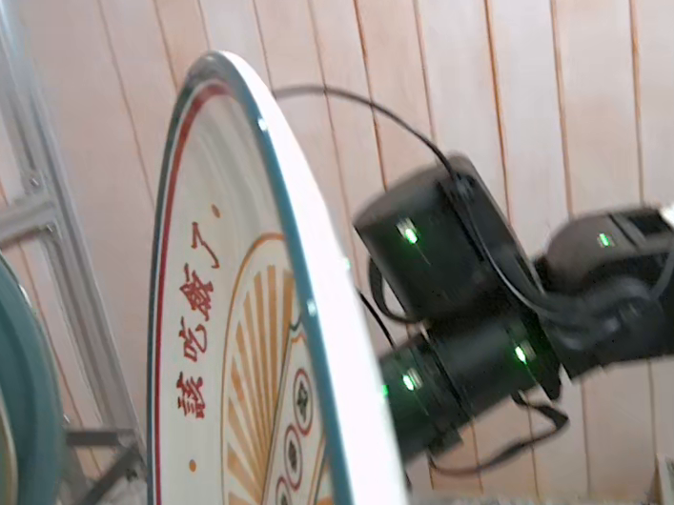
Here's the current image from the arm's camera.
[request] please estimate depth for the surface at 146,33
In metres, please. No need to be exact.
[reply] It's roughly 0.78 m from the lens.
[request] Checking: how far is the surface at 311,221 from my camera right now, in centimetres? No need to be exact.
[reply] The depth is 9 cm.
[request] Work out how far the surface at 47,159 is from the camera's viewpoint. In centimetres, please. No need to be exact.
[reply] Its depth is about 87 cm.
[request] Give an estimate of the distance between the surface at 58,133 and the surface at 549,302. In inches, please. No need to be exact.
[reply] Estimated: 29 in.
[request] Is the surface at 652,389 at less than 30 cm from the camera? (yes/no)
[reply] No
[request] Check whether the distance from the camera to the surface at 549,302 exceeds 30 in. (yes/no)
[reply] No
